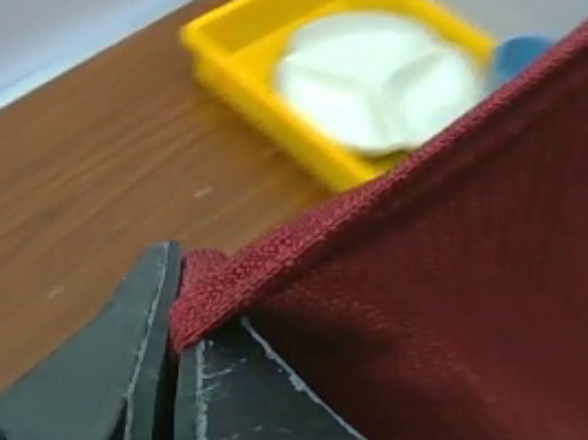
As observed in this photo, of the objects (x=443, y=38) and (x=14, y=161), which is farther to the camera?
(x=443, y=38)

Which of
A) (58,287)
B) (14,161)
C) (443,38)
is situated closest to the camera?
(58,287)

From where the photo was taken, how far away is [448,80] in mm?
887

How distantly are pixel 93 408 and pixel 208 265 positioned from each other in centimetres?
5.4

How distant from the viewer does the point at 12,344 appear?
27.05 inches

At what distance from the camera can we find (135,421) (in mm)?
80

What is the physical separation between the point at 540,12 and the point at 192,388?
0.925 m

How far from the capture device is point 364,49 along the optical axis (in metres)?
0.898

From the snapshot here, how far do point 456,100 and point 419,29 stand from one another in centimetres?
10.3

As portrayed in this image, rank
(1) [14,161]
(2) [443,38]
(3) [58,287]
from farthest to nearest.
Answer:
(2) [443,38], (1) [14,161], (3) [58,287]

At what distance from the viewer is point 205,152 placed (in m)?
0.832

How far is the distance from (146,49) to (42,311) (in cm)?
33.7

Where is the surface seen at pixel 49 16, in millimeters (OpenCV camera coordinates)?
(-260, -216, 879)

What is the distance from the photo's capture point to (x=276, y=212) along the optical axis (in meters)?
0.797

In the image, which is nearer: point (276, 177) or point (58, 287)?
point (58, 287)

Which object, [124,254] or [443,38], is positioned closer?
[124,254]

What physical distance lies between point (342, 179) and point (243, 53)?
0.213m

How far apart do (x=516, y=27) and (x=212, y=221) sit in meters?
0.433

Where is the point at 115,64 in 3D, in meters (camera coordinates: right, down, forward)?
(-0.191, -0.166, 0.896)

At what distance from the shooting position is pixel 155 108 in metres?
0.862

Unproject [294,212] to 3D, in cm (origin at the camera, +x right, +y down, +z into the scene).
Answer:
(-0.1, -0.9, 79.9)

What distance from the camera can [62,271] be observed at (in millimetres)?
733

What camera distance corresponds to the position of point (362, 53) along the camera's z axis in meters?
0.893
